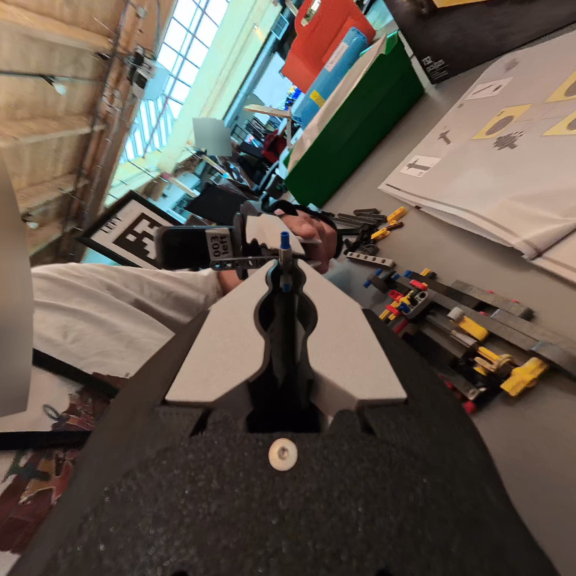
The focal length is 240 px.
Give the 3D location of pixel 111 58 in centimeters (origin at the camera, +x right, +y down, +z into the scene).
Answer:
(-254.6, -330.7, 348.4)

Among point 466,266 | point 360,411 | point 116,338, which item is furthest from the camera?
point 116,338

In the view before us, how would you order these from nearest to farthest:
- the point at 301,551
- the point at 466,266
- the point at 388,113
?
the point at 301,551 → the point at 466,266 → the point at 388,113

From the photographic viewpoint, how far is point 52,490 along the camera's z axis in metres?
0.212

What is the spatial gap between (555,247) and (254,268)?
0.633ft

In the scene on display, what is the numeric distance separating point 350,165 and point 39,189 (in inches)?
221.59

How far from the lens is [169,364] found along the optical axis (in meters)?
0.073

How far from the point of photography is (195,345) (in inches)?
3.13

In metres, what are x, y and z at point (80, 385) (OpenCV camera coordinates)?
(-0.240, 0.113, 0.279)

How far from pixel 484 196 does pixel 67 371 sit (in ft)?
1.471

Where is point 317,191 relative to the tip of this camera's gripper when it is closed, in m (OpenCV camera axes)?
(0.064, -0.187, 0.356)

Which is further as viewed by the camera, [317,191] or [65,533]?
[317,191]

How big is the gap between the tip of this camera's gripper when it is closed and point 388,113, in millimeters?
446

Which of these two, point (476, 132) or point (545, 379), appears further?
point (476, 132)

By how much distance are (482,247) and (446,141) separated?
18.6 centimetres

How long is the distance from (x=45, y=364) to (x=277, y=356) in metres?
0.260

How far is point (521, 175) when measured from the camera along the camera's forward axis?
18.2 centimetres

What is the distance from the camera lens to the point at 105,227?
28.02 inches

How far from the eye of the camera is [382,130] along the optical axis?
0.448 meters

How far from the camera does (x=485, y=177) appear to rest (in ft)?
0.690

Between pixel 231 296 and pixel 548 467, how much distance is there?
16.8 centimetres

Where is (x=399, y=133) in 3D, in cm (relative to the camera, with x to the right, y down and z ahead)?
(19.3, -26.7, 41.8)

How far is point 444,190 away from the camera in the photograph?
0.802ft

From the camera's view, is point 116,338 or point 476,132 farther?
point 116,338

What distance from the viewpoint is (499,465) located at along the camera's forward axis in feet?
0.414

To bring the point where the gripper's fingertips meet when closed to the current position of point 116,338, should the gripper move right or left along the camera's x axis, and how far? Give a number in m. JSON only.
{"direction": "left", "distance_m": 0.235}

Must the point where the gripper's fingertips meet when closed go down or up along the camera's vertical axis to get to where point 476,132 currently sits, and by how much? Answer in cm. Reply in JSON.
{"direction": "up", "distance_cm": 15.4}
